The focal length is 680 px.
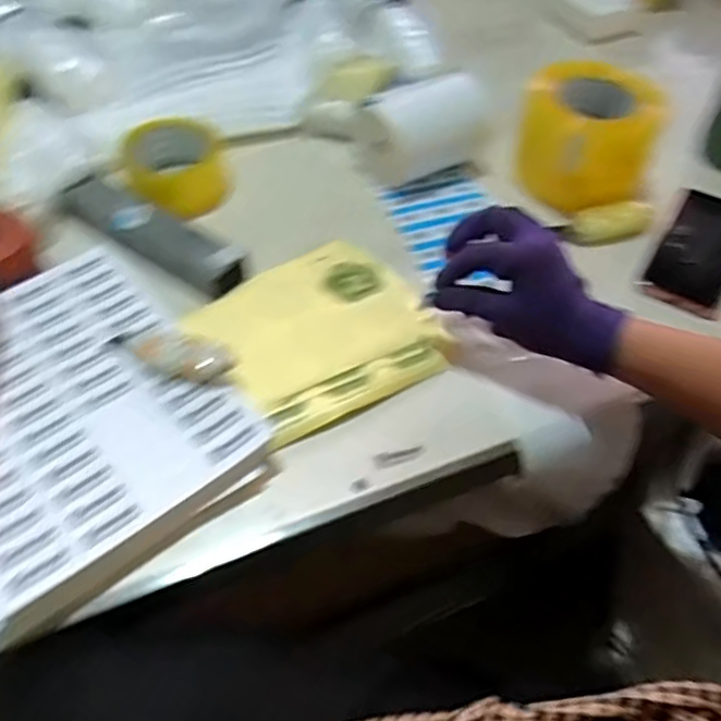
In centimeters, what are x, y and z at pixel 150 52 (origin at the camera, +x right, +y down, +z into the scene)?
(-24.4, -35.8, 78.9)

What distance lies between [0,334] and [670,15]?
92.4cm

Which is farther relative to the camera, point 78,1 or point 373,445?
point 78,1

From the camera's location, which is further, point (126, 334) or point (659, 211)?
point (659, 211)

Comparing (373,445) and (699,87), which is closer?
(373,445)

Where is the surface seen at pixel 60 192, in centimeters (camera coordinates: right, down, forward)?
(-28.4, -15.9, 64.2)

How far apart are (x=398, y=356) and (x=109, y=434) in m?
0.227

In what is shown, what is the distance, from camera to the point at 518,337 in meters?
0.520

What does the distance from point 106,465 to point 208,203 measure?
30.1 centimetres

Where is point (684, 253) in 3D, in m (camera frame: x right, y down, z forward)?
(0.409, -0.135, 0.854)

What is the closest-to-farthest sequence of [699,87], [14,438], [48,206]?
[14,438] < [48,206] < [699,87]

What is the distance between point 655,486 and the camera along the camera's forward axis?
785mm

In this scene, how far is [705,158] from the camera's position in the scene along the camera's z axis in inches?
28.93

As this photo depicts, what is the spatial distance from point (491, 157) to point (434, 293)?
0.264 metres

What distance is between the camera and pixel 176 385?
0.505 m

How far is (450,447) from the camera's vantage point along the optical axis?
0.521 metres

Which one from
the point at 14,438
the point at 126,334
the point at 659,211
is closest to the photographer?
the point at 14,438

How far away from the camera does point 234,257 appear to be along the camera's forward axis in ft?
1.976

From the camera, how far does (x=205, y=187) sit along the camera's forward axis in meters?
0.658

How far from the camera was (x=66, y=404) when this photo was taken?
496mm

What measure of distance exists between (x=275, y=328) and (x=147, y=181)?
0.220 meters

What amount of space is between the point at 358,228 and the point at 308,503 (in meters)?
0.286

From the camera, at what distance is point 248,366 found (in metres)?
0.547
